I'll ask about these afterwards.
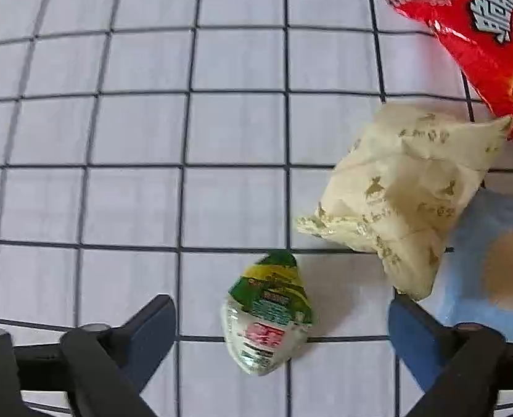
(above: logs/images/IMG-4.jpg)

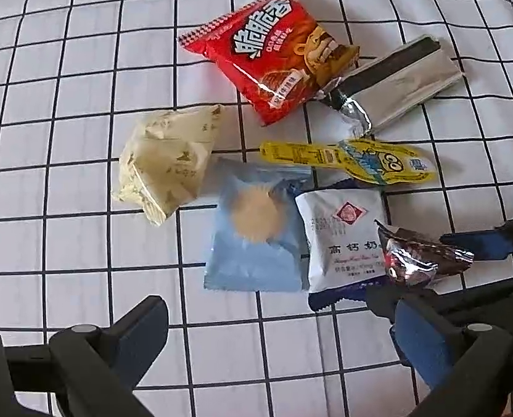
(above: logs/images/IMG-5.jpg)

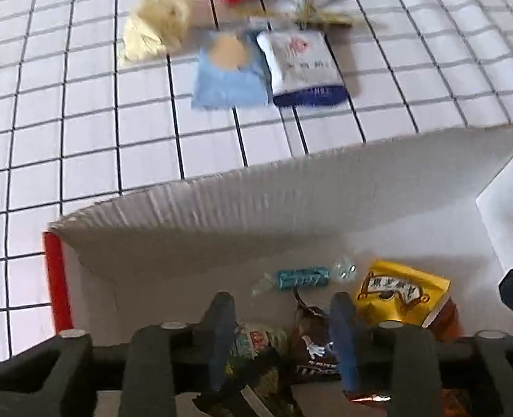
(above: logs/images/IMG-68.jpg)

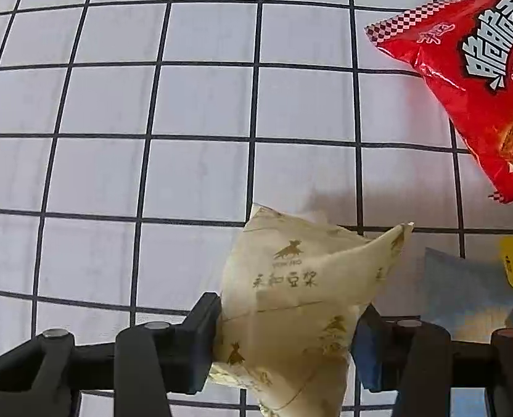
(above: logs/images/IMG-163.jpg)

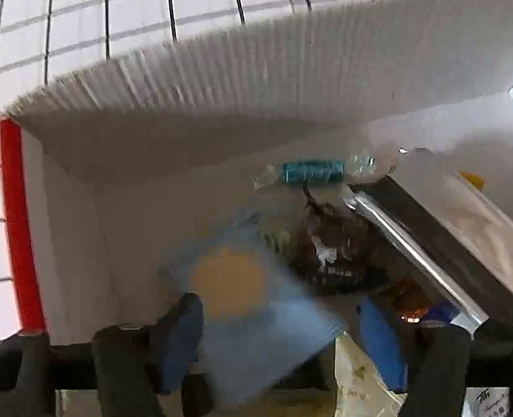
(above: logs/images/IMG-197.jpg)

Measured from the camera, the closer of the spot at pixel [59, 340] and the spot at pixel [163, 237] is the spot at pixel [59, 340].
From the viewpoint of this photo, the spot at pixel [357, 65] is 8 inches away.
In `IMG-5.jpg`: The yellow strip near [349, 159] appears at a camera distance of 12 inches.
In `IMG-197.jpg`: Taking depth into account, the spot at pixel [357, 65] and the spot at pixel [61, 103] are 5 inches apart.
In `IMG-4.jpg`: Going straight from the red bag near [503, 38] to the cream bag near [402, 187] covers 4 inches.
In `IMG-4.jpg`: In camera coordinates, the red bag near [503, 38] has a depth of 8 inches.
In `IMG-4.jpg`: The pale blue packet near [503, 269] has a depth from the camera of 7 inches.
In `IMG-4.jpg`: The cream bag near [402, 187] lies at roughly 6 inches from the camera.
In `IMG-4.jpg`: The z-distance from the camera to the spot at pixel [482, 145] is 6 inches.
